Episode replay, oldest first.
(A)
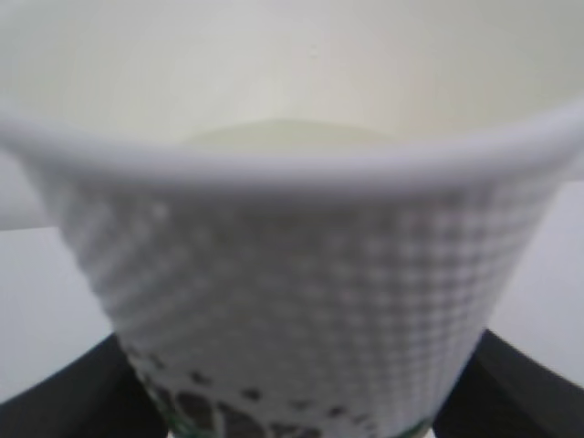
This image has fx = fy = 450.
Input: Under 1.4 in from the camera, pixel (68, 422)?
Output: Nope
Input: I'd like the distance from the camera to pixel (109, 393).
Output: 2.9 in
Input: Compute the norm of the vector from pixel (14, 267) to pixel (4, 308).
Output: 1.5 in
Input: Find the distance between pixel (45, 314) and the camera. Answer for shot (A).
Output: 10.4 in
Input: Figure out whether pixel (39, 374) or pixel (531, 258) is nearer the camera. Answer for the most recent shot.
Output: Pixel (39, 374)
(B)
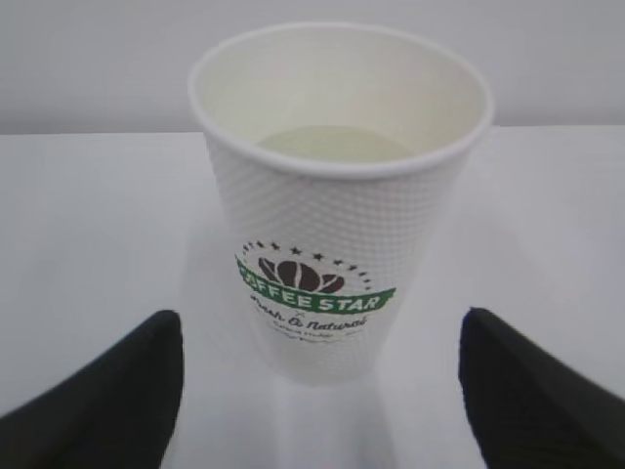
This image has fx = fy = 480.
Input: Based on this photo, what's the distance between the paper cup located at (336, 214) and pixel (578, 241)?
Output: 8.0 in
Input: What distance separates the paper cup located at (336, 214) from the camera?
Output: 4.4 in
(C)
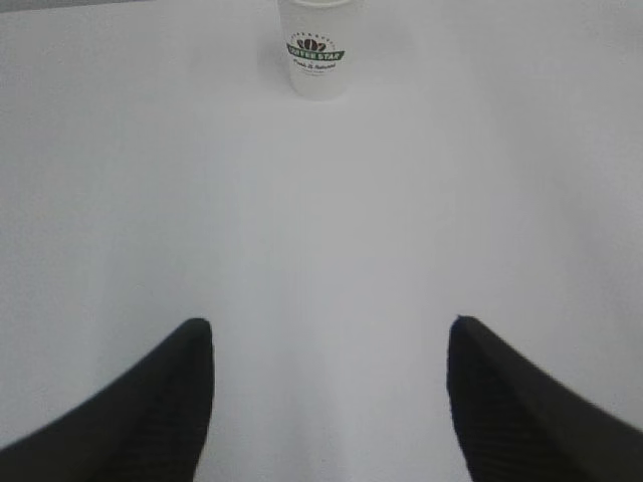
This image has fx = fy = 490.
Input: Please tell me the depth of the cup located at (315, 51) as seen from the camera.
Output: 17.4 in
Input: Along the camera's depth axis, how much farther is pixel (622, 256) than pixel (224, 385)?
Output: 2.3 in
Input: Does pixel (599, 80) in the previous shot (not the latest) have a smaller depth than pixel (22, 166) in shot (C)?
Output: Yep
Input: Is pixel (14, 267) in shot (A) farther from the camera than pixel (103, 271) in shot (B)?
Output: Yep
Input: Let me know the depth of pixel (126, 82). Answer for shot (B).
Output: 12.7 in
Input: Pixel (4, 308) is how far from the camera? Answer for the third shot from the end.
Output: 10.5 in
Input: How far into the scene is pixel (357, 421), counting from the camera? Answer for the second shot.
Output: 7.1 in
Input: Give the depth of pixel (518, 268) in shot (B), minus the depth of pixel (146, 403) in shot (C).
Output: 6.4 in
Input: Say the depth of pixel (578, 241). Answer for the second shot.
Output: 10.3 in
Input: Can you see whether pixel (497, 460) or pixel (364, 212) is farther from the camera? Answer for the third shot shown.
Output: Pixel (364, 212)
